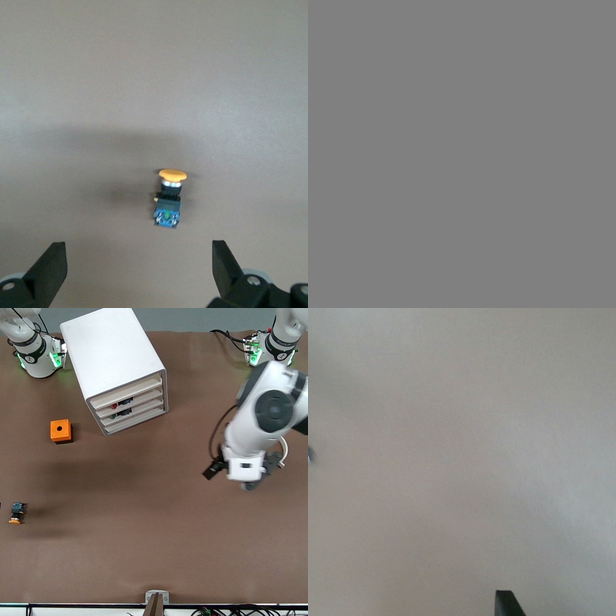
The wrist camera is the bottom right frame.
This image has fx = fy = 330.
How far into the scene is the spot at [354, 375], counting from the camera?
0.406 m.

Compute the depth of the spot at [522, 480] in camera coordinates.
0.451 m.

Camera distance of the spot at [432, 518]?
0.451 m.

What's the distance between the spot at [457, 520] and the spot at [491, 377]?
0.190 m.

